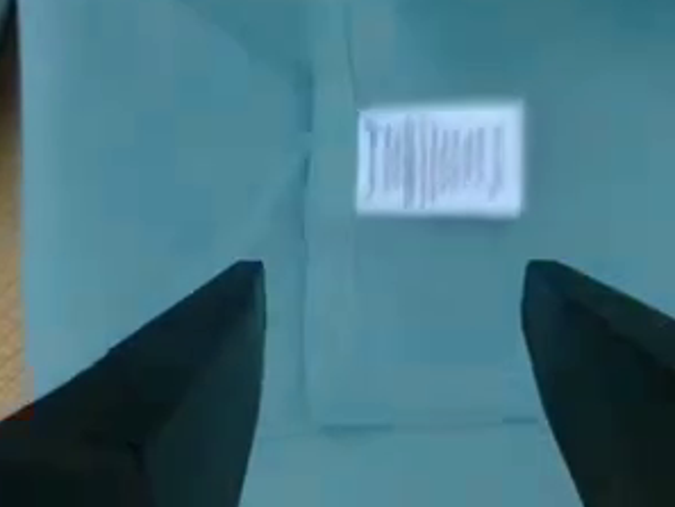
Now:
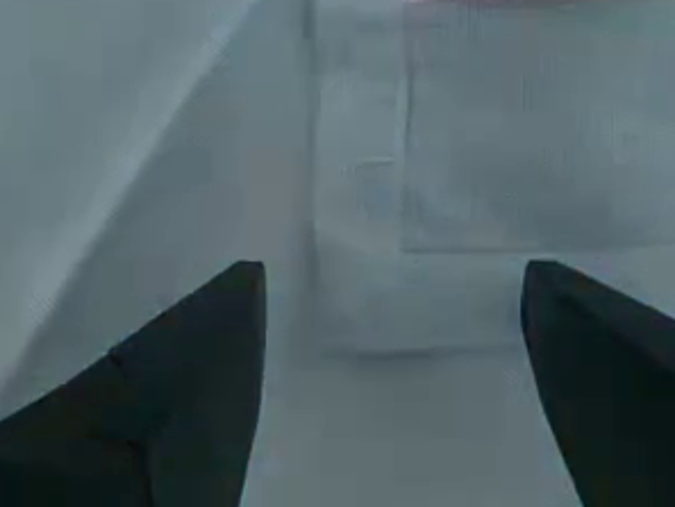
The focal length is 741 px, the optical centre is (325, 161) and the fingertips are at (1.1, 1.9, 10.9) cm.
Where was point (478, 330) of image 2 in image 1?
[415, 410]
